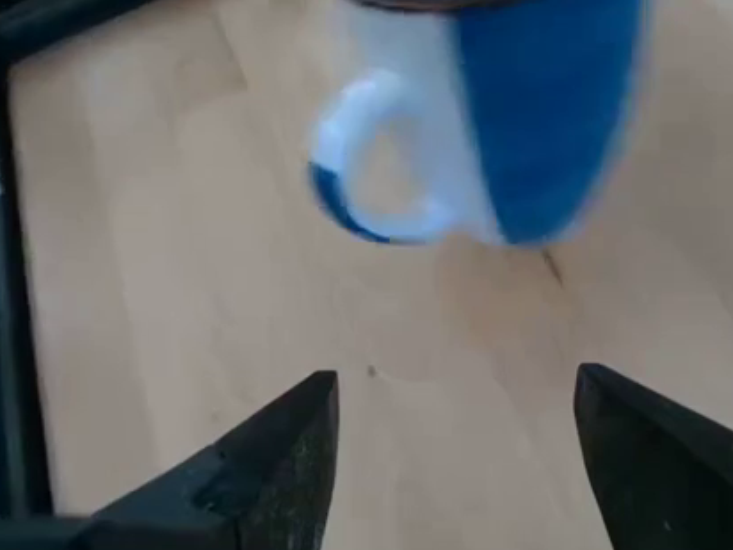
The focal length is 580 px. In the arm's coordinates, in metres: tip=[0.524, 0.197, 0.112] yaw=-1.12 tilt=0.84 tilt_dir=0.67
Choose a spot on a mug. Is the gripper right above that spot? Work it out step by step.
Mug: pixel (500, 68)
Going straight down, the gripper lands at: (507, 489)
Error right in the image ≈ 0.014 m
Error up in the image ≈ 0.087 m
Image right, in the arm's axes = (cos(yaw), sin(yaw)) = (cos(-1.12), sin(-1.12)) = (0.436, -0.900)
Image up, in the arm's axes = (-sin(yaw), cos(yaw)) = (0.900, 0.436)
Move = error right * image right + error up * image up = 0.014 * (0.436, -0.900) + 0.087 * (0.900, 0.436) = (0.084, 0.025) m
Target = tip + move = (0.524, 0.197) + (0.084, 0.025) = (0.608, 0.222) m
Distance to move = sqrt(0.084^2 + 0.025^2) = 0.088 m
Lined up (within 0.02 m)? 0.088 >= 0.02, so no
